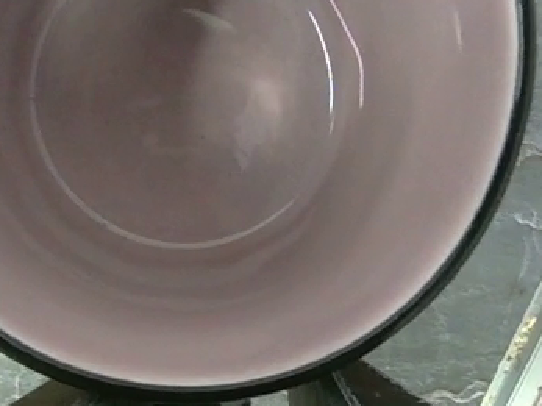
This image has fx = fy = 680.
[INFO] nearer item, pixel <67, 266> vs pixel <89, 35>: pixel <67, 266>
[INFO] estimated 3D distance, pixel <80, 128> to pixel <161, 241> (mm): 27
[INFO] est. distance pixel <88, 398> to pixel <74, 122> (mm): 61
[INFO] measured distance pixel <89, 35> to pixel <67, 266> (mm): 49
[INFO] farther item, pixel <161, 241> vs pixel <88, 398>: pixel <161, 241>
[INFO] pixel <80, 128> depth value (mm): 132
[INFO] estimated depth of pixel <82, 88> (mm): 132
